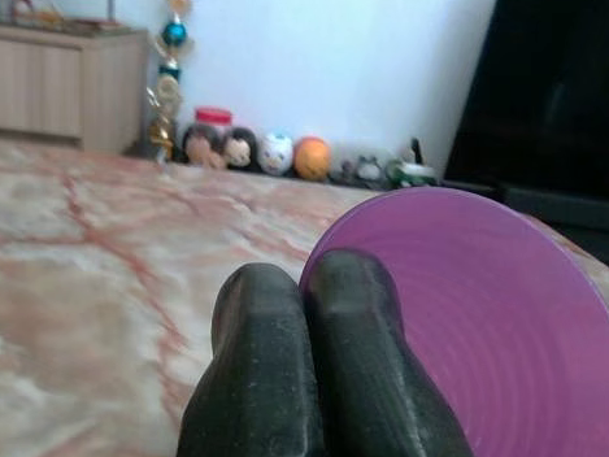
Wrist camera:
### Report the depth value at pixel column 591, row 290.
123 mm

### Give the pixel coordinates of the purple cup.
column 495, row 355

